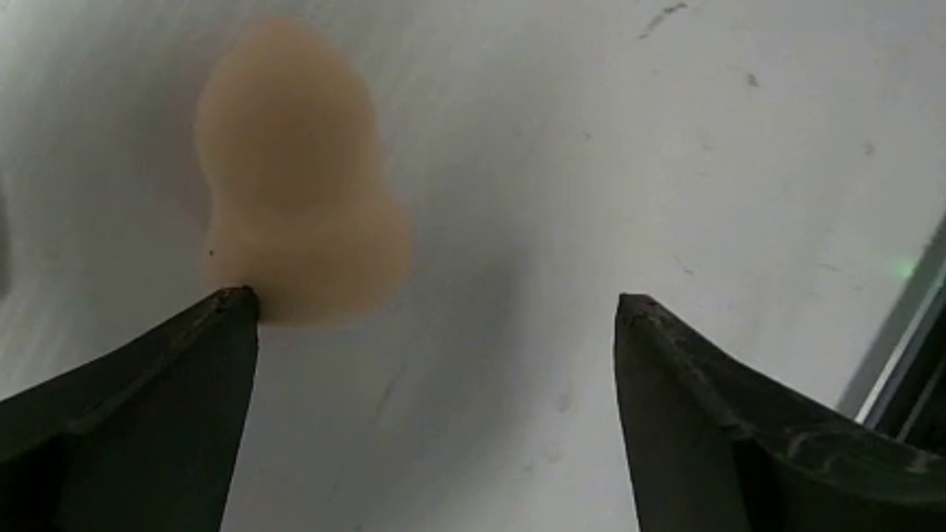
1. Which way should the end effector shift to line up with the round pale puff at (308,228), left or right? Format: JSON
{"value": "left"}
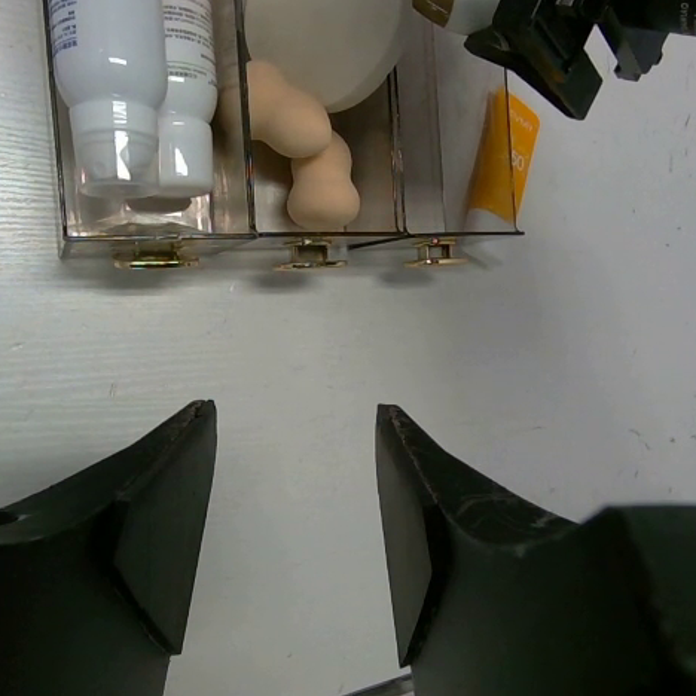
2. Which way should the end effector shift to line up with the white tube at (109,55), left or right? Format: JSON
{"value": "left"}
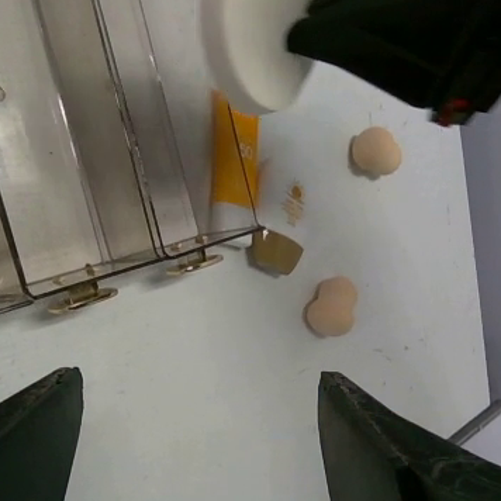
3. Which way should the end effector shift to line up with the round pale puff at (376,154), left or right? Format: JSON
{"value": "right"}
